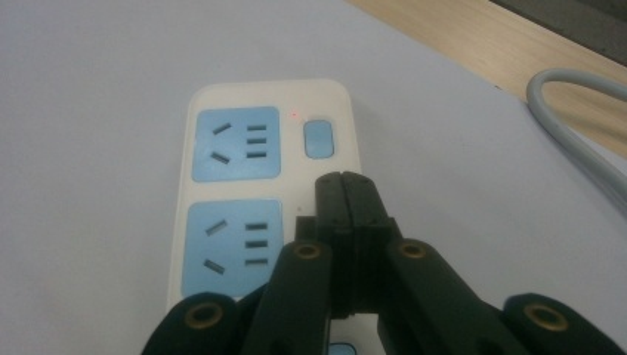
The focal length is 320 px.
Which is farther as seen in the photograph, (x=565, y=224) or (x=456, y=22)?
(x=456, y=22)

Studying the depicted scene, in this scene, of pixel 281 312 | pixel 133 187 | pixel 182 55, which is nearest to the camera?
pixel 281 312

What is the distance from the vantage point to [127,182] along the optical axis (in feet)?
0.511

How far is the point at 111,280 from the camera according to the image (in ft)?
0.448

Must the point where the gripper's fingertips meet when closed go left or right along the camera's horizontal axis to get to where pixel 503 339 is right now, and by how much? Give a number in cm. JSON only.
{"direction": "right", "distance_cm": 2.0}

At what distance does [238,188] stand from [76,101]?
0.405 ft

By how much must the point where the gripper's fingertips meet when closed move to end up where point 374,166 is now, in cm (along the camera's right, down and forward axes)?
(2.2, -1.2, 5.0)

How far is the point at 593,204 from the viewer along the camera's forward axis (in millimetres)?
157

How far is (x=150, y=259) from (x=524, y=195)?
0.179 meters

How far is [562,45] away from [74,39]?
33.1cm

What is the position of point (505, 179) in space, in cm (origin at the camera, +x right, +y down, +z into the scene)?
(9.7, 0.1, 16.1)

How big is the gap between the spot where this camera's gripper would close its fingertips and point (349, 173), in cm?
1.1

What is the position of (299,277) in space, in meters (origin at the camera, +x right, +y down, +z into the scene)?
(-0.003, 0.020, 0.063)

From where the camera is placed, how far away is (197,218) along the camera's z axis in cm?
11.8

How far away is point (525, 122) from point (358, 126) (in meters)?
0.093

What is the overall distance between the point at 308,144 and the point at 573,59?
22.0 centimetres

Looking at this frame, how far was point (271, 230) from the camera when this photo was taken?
0.117 meters

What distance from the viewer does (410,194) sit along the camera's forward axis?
0.157 m

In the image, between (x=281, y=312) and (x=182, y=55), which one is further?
(x=182, y=55)

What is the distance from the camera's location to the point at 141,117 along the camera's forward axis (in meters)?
0.172

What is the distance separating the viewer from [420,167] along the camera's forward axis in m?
0.163

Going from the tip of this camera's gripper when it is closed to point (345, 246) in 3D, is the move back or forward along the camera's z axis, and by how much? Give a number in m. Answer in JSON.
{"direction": "back", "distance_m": 0.034}

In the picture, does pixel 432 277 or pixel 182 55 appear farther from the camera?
pixel 182 55

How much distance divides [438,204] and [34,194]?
0.634 ft

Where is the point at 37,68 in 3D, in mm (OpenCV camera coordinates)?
(-159, -63, 184)

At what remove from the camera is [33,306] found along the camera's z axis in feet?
0.431

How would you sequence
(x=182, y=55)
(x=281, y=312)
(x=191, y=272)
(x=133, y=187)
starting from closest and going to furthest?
(x=281, y=312)
(x=191, y=272)
(x=133, y=187)
(x=182, y=55)
